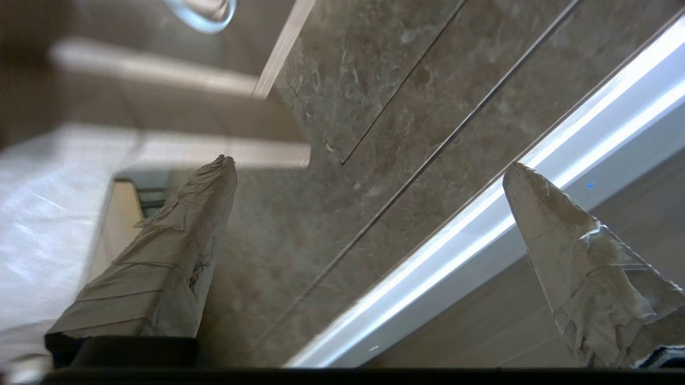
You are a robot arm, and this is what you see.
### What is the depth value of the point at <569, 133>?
11.5 inches

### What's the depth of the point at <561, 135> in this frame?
11.6 inches

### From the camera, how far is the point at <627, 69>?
10.2 inches

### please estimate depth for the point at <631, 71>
10.3 inches

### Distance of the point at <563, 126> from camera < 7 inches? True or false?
false

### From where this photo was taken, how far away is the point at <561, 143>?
11.7 inches

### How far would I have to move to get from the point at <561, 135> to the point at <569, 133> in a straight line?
0.3 inches

